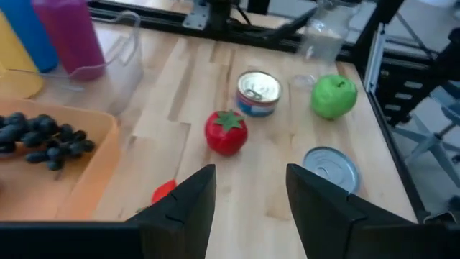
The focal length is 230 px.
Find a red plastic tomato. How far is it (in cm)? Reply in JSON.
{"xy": [226, 133], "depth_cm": 32.8}
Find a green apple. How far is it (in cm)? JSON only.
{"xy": [334, 97], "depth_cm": 40.6}
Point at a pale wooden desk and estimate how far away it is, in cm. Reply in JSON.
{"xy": [187, 94], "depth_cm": 44.8}
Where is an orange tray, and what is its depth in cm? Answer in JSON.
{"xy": [87, 169], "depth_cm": 25.6}
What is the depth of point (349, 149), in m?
0.412
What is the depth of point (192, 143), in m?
0.378
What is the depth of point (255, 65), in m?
0.537
